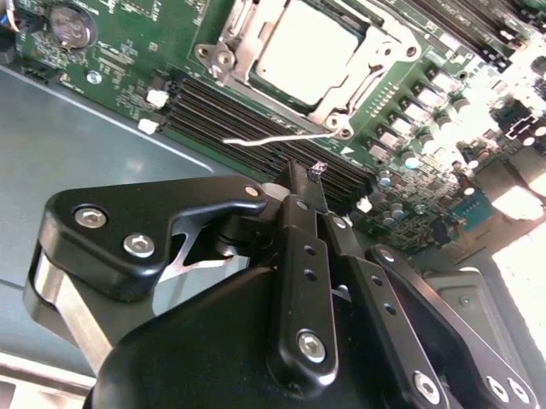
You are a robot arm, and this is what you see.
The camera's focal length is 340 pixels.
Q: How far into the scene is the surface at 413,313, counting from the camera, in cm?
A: 10.0cm.
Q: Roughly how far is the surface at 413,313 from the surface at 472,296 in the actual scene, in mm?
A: 128mm.
